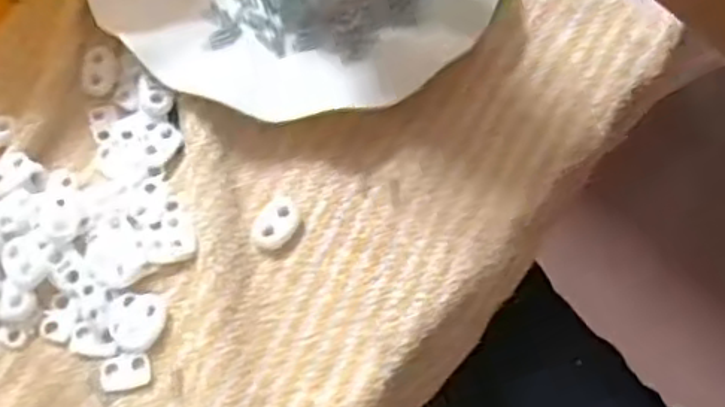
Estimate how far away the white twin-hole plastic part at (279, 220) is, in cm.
33.7
